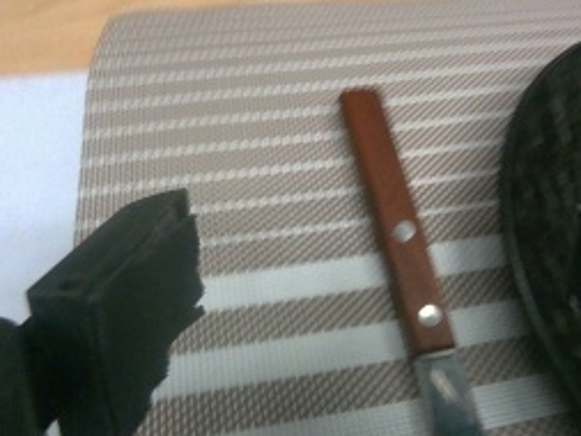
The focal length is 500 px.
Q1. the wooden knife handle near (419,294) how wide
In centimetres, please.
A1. roughly 1.2 cm

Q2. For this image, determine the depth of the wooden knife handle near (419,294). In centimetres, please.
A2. The wooden knife handle near (419,294) sits about 14.2 cm away.

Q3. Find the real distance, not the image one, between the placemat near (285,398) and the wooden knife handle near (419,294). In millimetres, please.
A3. About 46 mm, straight-line.

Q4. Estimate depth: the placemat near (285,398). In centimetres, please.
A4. Approximately 13.4 cm.

